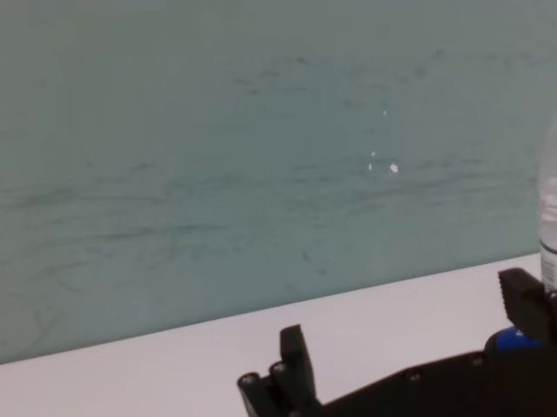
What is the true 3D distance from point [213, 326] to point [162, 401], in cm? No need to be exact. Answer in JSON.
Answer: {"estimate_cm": 12}
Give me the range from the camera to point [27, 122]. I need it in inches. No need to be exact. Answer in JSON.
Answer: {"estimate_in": 18}
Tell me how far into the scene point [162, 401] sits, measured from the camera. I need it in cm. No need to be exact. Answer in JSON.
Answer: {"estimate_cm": 39}
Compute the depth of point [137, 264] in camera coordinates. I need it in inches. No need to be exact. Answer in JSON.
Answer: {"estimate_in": 20}
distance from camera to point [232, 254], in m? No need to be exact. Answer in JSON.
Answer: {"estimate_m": 0.52}
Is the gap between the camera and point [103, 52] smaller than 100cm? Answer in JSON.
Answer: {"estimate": true}
